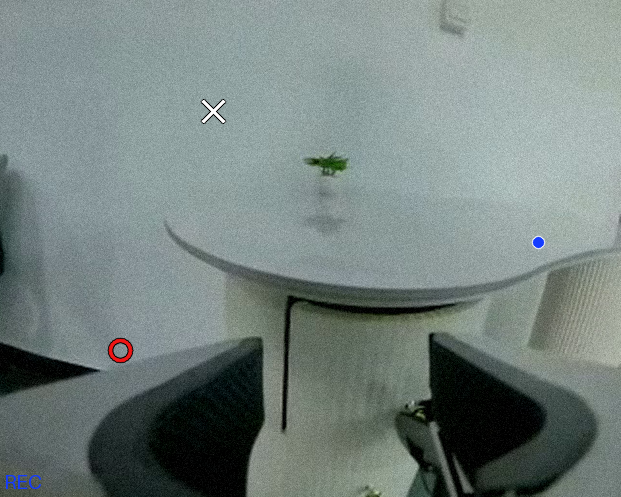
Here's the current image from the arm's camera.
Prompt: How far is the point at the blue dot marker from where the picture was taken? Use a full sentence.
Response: Measured from the camera, the point at the blue dot marker is 13.4 inches away.

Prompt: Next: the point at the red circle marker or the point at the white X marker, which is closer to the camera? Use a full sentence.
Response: Of the point at the red circle marker and the point at the white X marker, the one in front from the camera's view is the point at the white X marker.

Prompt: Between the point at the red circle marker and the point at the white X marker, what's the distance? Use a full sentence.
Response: A string stretched from the point at the red circle marker to the point at the white X marker would measure 31.2 inches.

